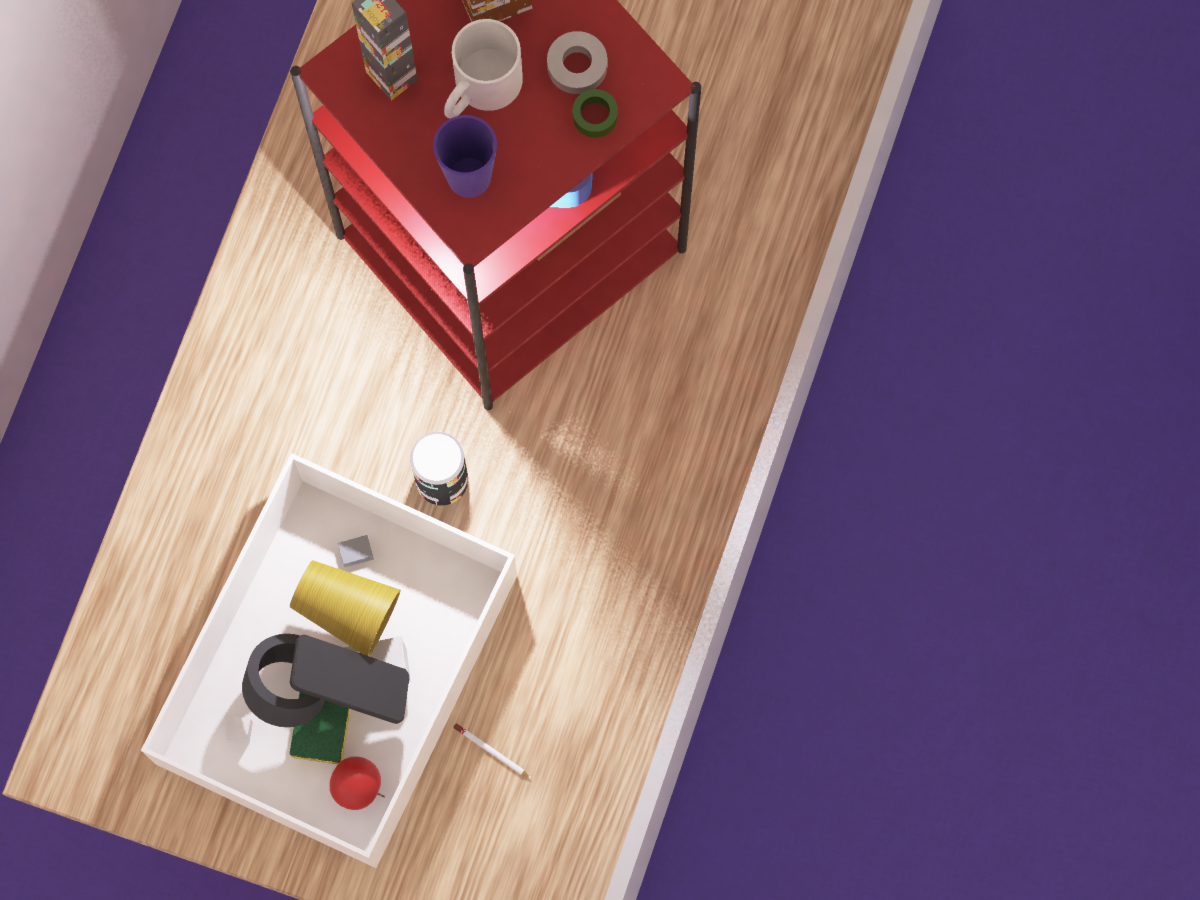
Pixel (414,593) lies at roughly 3.60 metres from the camera.
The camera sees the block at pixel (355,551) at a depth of 3.59 metres.
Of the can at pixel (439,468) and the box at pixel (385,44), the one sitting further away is the can.
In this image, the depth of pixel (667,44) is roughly 3.78 metres.
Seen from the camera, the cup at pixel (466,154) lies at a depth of 3.13 metres.
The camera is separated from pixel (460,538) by 3.52 metres.
